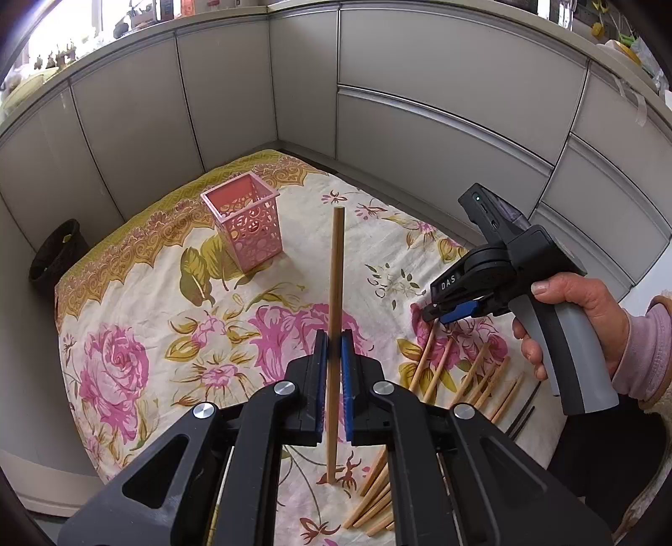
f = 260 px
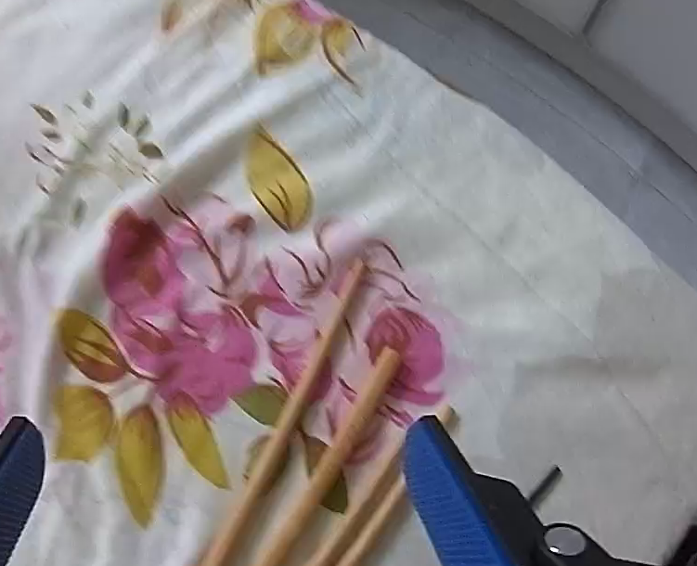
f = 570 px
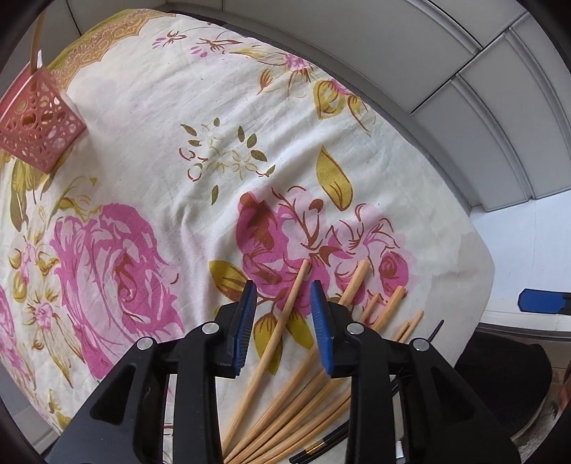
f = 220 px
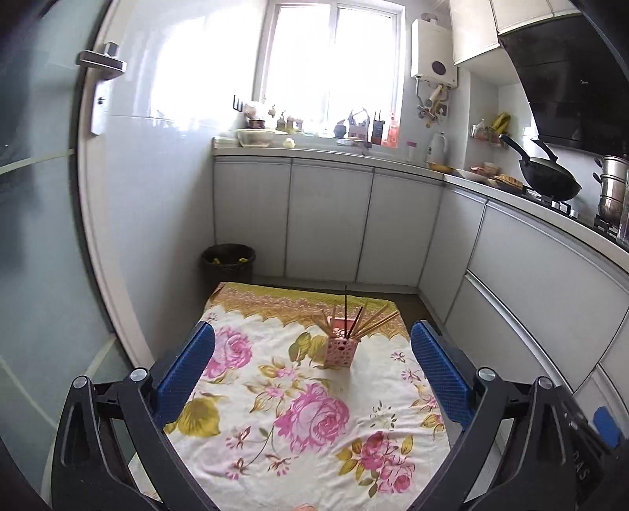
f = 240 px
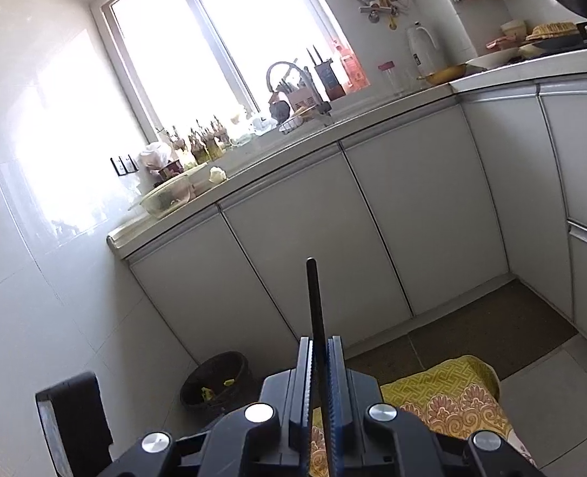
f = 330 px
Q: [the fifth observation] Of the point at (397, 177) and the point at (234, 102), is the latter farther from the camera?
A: Yes
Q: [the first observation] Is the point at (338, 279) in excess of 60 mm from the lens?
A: Yes
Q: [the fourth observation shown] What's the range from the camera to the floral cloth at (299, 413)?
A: 427 mm
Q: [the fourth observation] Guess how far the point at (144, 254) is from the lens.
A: 621 mm
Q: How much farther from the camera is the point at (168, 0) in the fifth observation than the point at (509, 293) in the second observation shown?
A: 1159 mm
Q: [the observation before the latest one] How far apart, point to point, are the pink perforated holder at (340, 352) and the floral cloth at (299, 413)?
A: 174 mm
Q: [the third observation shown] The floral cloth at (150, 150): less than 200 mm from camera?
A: Yes
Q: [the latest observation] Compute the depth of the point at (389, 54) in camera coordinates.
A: 1307 mm
